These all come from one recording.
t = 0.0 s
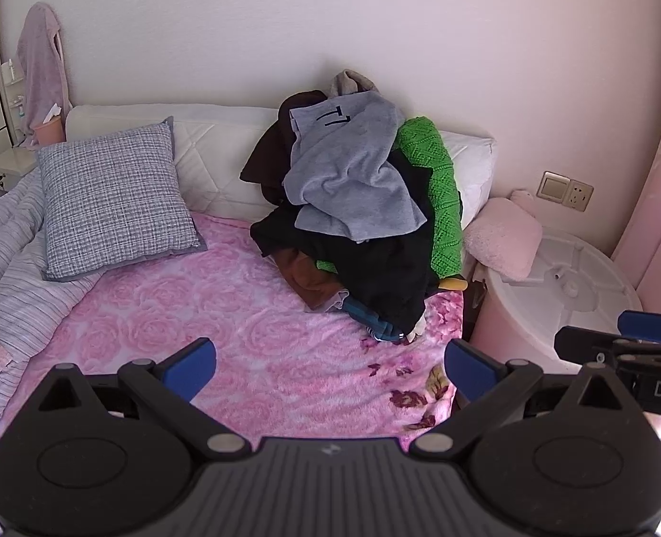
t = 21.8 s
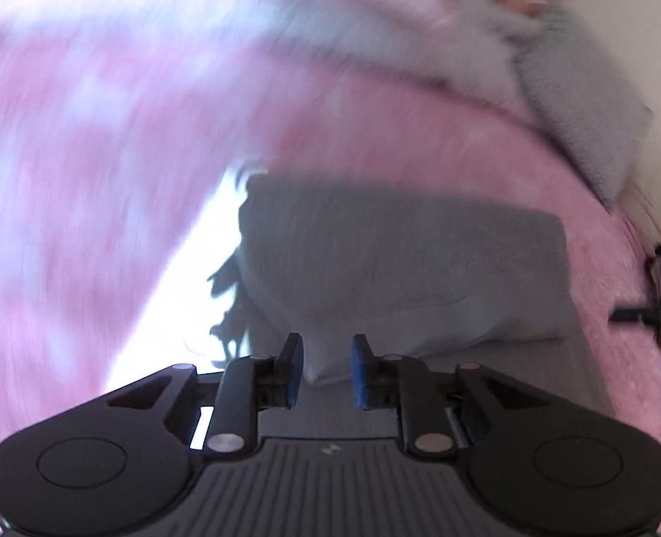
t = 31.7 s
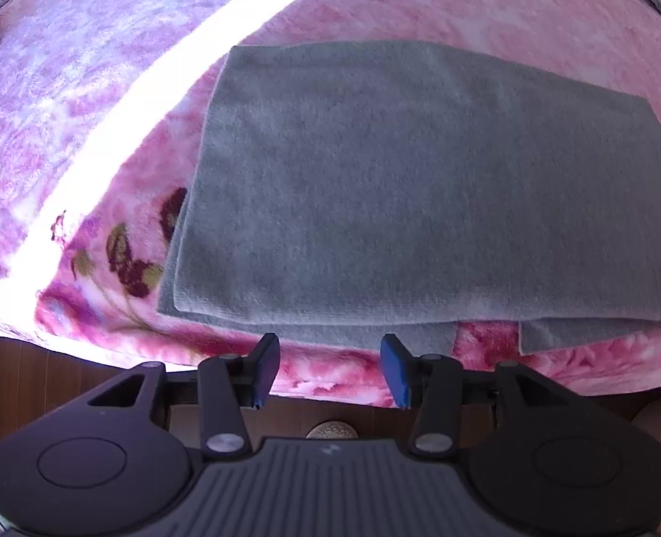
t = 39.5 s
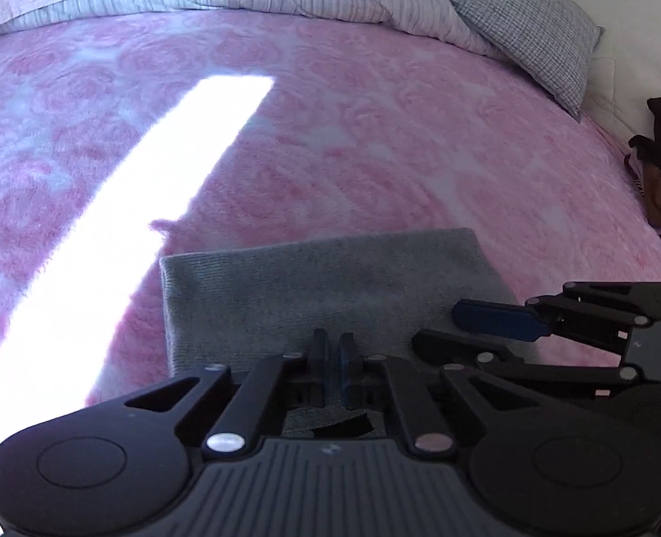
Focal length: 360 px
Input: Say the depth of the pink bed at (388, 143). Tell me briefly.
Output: Somewhere near 36.2 cm.
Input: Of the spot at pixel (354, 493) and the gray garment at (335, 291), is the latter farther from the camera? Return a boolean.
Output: True
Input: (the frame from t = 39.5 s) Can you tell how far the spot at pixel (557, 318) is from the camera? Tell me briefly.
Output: 15.3 cm or so.
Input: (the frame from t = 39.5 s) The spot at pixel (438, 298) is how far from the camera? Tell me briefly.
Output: I'd say 19.0 cm.
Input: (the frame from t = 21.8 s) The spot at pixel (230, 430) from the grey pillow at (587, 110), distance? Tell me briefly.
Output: About 83.9 cm.
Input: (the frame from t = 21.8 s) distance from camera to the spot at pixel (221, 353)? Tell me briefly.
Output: 24.8 cm, roughly.
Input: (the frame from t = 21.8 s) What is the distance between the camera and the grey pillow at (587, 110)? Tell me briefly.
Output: I'd say 56.6 cm.
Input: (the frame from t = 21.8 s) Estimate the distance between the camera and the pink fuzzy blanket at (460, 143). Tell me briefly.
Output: Roughly 53.1 cm from the viewpoint.
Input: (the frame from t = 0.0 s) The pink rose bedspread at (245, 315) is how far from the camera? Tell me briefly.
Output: 72.5 cm, roughly.
